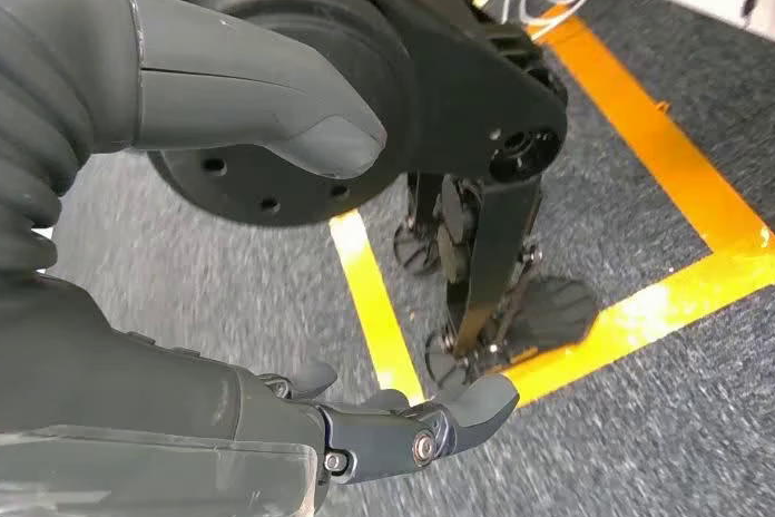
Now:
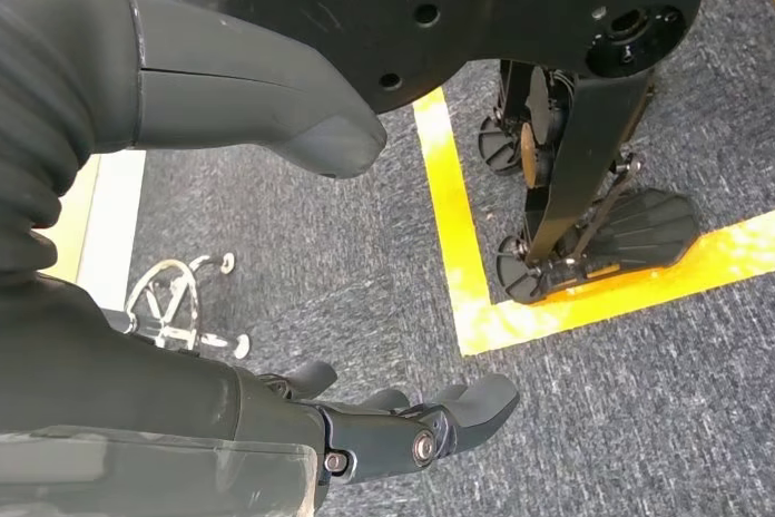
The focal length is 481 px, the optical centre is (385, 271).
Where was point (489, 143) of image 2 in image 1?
[403, 249]
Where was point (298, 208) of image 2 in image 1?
[219, 328]
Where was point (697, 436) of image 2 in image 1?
[635, 501]
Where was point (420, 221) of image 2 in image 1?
[346, 328]
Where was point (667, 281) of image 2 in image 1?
[580, 357]
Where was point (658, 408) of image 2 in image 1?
[596, 480]
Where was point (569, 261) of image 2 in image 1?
[492, 349]
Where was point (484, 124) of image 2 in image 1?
[397, 232]
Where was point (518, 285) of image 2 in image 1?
[448, 378]
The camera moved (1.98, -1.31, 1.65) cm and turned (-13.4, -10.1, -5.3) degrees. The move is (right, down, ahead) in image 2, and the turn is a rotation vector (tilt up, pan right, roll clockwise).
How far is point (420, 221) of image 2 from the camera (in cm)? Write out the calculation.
Match in image 1: (346, 328)
Lens distortion: small
With the camera's turn undone = (346, 328) rotated by (13.4, 10.1, 5.3) degrees = (431, 215)
Shift in x = 431 - 420 = 11 px
Pixels from centre = 431 - 385 = 46 px
Depth = (focal length * move right - pixels from centre * move ahead) / shift = (481 * 1.98 - 46 * 1.65) / 11 = (952.38 - 75.9) / 11 = 876.48 / 11 = 79.7 cm
